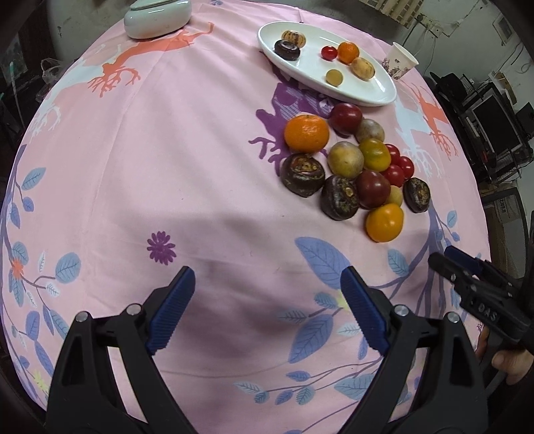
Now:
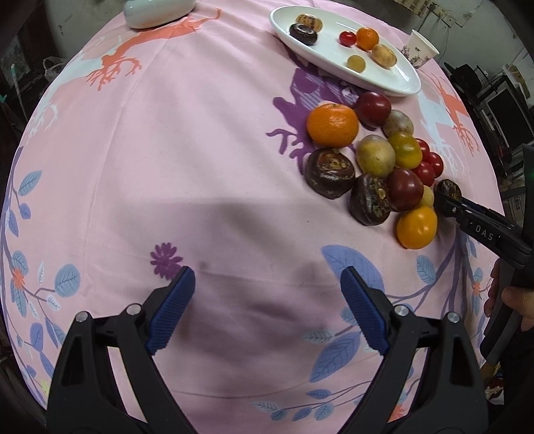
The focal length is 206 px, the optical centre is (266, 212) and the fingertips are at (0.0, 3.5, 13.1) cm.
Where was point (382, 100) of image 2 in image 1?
[354, 111]
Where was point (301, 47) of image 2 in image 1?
[283, 64]
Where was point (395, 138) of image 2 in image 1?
[365, 144]
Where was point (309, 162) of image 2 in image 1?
[284, 165]
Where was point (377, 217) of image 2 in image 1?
[345, 212]
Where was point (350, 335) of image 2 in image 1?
[322, 317]
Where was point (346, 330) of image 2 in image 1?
[319, 311]
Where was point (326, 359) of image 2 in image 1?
[303, 340]
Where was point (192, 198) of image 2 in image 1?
[184, 195]
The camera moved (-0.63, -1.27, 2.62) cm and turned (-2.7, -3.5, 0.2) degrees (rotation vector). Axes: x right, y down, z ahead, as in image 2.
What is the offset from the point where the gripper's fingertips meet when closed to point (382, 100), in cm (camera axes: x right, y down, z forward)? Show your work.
Same point in image 1: (354, 111)
Lens distortion: too large to triangulate
Depth ≈ 16.6 cm
Right of the camera ≈ 12.1 cm
Down from the camera ≈ -11.7 cm
Offset = (right, down, depth) − fingertips = (12.1, -11.7, 16.6) − (0.0, 3.5, 13.1) = (12.1, -15.2, 3.5) cm
Would the fingertips close on that exact spot? no
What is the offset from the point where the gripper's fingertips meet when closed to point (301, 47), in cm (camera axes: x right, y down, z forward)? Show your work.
Same point in image 1: (283, 64)
Lens distortion: too large to triangulate
Depth ≈ 17.4 cm
Right of the camera ≈ 3.9 cm
Down from the camera ≈ -18.6 cm
Offset = (right, down, depth) − fingertips = (3.9, -18.6, 17.4) − (0.0, 3.5, 13.1) = (3.9, -22.1, 4.3) cm
Would the fingertips close on that exact spot? no
